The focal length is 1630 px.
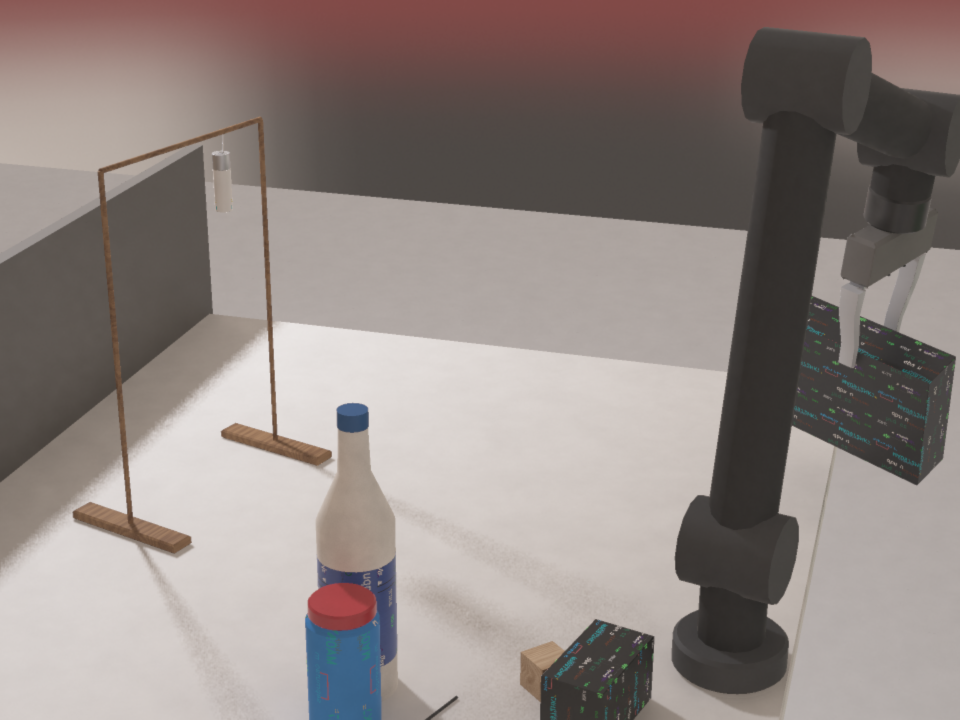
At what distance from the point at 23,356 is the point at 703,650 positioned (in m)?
0.95

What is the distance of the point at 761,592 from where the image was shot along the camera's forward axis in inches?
61.77

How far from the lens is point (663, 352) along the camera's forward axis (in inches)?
192.38

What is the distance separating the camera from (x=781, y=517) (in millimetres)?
1583

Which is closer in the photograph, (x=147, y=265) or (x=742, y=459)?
(x=742, y=459)

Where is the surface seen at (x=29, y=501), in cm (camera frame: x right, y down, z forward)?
(-54.8, 17.2, 198.6)

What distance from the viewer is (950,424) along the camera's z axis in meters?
4.42

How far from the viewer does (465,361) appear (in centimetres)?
240.3

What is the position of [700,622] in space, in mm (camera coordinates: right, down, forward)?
(221, 263, 1637)

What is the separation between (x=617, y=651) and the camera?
5.095ft

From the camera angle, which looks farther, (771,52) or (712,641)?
(712,641)

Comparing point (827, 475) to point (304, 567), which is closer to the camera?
point (304, 567)

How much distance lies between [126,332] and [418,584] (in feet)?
2.38

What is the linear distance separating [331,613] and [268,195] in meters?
5.01

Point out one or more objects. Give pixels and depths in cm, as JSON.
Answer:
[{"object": "battery", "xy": [222, 181], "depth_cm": 191.6}]

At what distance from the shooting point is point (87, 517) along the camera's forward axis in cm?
192.8

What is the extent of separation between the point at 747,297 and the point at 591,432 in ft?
2.16

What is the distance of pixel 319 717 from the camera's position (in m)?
1.51
